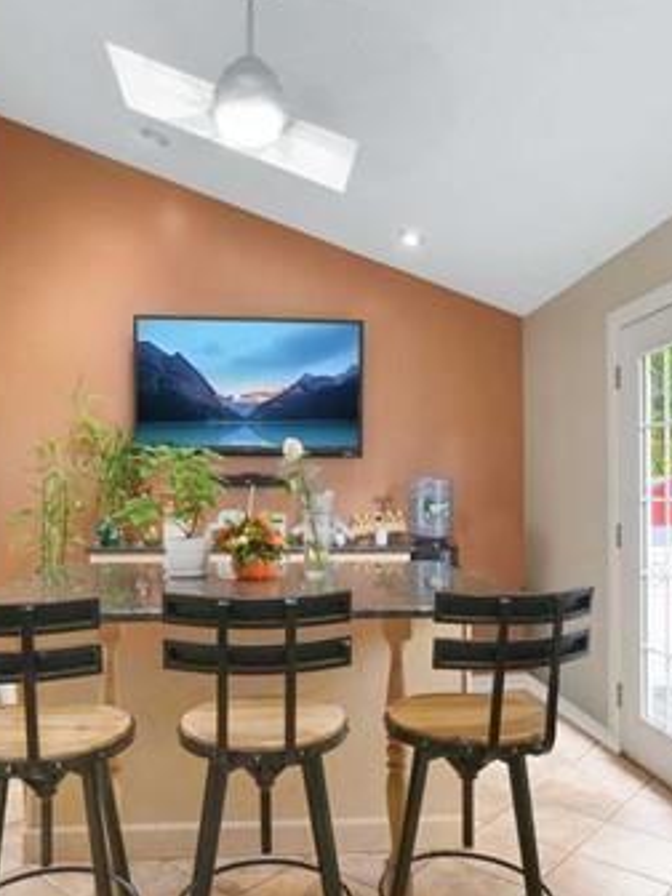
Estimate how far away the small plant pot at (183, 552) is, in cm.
250.6
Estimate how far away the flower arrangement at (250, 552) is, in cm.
228.5
